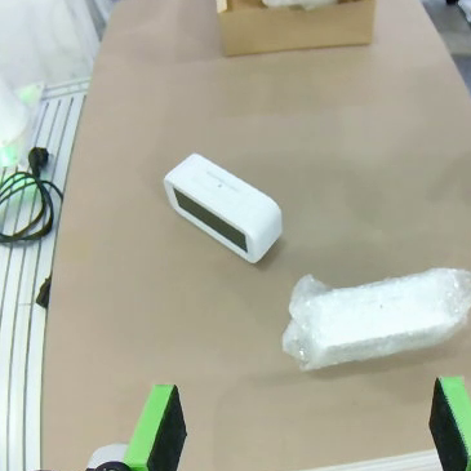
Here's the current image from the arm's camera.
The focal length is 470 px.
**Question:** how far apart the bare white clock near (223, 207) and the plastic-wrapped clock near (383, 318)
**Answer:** About 19.8 centimeters.

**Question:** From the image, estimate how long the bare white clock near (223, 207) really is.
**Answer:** Around 14.0 centimeters long.

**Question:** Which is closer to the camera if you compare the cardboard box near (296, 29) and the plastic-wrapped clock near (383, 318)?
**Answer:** Going with the plastic-wrapped clock.

